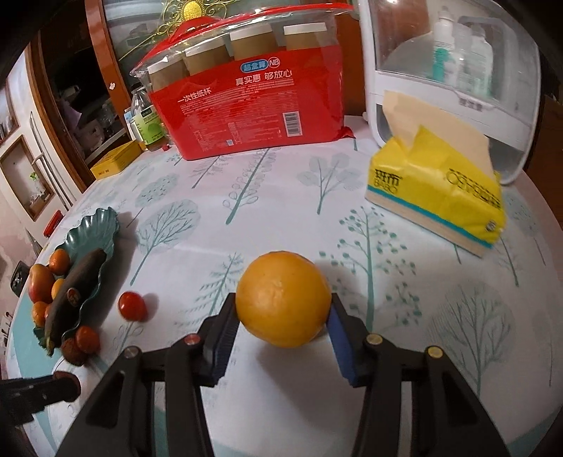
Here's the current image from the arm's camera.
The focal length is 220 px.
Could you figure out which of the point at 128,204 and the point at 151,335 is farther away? the point at 128,204
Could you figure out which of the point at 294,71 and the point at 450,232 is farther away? the point at 294,71
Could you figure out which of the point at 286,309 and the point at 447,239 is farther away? the point at 447,239
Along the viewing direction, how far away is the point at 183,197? approx. 0.266 m
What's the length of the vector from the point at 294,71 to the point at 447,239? approx. 0.250 m
